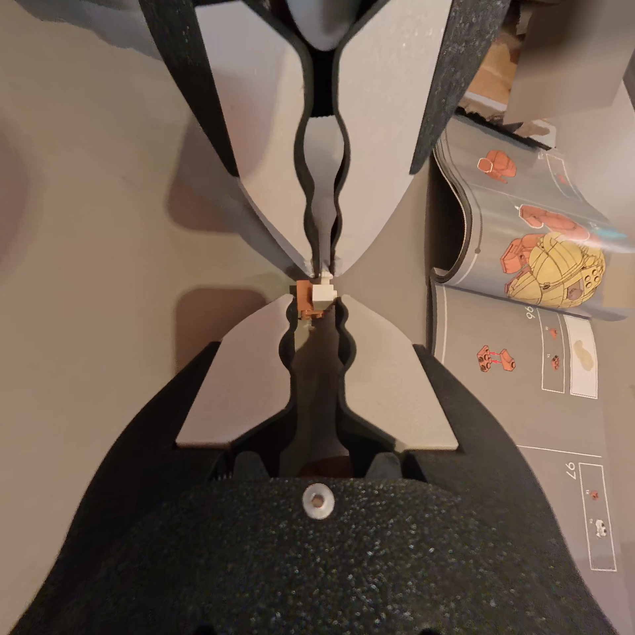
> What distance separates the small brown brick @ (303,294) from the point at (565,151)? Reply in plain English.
The direct distance between the small brown brick @ (303,294) and the point at (565,151) works out to 29.2 cm.
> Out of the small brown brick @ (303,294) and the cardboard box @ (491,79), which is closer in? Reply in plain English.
Checking the small brown brick @ (303,294) against the cardboard box @ (491,79), the one with less depth is the small brown brick.
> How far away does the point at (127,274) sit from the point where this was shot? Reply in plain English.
The estimated depth of the point at (127,274) from the camera is 13.9 cm.
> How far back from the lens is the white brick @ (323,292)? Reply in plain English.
The z-distance from the camera to the white brick @ (323,292) is 12.5 cm.
